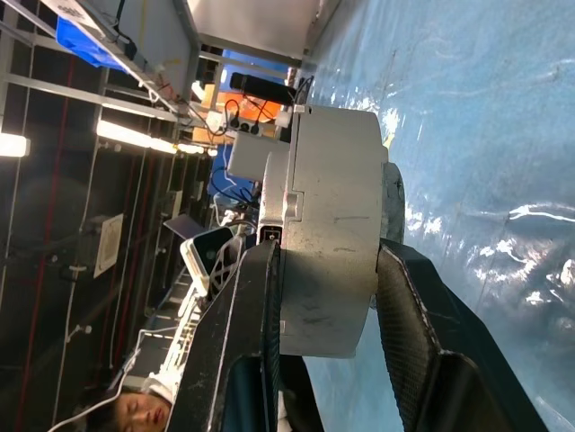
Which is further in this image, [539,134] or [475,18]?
[475,18]

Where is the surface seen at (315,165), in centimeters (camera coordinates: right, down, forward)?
(0.9, -1.4, 9.7)

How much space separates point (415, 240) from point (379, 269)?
0.172 meters

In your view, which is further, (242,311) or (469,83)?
(469,83)

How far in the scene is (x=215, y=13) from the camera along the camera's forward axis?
1054 millimetres

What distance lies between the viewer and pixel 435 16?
0.299 m

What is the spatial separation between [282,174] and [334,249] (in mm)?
30

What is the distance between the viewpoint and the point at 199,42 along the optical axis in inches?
45.79

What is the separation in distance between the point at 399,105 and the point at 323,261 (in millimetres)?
285

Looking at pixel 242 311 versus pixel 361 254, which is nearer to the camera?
pixel 242 311

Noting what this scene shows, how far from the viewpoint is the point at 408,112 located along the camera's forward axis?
311 millimetres

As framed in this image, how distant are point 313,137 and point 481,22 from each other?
0.666ft

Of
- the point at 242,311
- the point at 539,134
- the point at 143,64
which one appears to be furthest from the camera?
the point at 143,64

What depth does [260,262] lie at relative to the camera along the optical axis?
0.263 ft

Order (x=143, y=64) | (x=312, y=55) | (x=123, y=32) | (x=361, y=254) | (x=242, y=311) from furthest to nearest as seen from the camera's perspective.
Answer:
1. (x=312, y=55)
2. (x=143, y=64)
3. (x=123, y=32)
4. (x=361, y=254)
5. (x=242, y=311)

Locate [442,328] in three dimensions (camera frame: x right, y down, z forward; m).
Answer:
(0.028, 0.020, 0.063)

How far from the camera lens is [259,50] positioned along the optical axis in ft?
3.986

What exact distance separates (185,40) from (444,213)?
43.37 inches

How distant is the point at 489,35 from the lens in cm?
21.8

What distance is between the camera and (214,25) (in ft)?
3.633

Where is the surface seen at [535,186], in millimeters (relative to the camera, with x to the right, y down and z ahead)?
(113, -14, 158)

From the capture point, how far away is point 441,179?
0.234 metres

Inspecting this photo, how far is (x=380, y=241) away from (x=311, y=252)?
0.061ft
